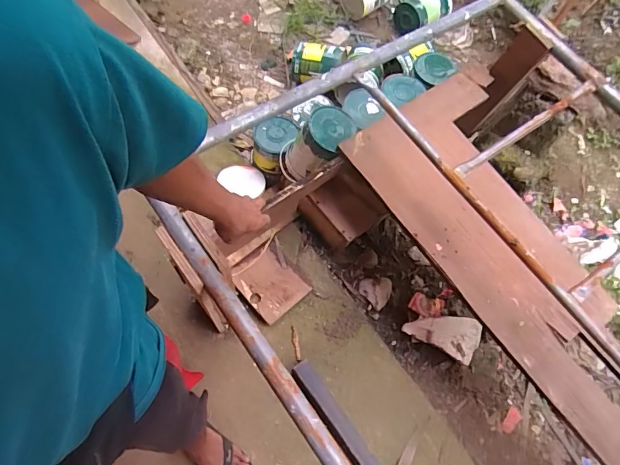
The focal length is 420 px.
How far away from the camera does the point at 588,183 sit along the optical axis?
5.932ft

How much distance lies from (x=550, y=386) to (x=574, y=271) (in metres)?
0.31

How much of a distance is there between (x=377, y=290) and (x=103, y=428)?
1123mm

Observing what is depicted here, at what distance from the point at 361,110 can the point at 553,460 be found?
4.376 feet

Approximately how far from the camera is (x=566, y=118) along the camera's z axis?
1.46 metres

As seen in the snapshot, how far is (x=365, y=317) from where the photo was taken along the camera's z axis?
1.52 meters

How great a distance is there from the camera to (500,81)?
4.556 ft

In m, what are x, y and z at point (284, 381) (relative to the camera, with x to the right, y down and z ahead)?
(-0.046, 0.276, 0.783)

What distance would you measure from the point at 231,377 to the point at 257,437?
0.20m

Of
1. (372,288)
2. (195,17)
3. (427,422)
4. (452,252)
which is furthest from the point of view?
(195,17)

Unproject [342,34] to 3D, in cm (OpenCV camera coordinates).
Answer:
(15.3, -93.8, 199.9)

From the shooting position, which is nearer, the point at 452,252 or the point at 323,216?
the point at 452,252

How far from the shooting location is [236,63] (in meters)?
1.88

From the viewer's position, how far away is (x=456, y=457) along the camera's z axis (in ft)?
4.36

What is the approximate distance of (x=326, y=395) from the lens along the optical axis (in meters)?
1.32

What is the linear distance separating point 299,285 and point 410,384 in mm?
494

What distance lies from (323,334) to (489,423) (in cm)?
66.2

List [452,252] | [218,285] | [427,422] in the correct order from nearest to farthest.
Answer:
[218,285] → [452,252] → [427,422]

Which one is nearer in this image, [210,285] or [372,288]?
[210,285]

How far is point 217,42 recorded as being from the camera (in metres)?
1.91

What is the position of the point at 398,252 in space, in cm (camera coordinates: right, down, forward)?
(34.6, 7.6, 164.4)

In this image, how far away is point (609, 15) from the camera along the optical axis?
1.96m

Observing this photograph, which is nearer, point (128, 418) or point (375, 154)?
point (128, 418)
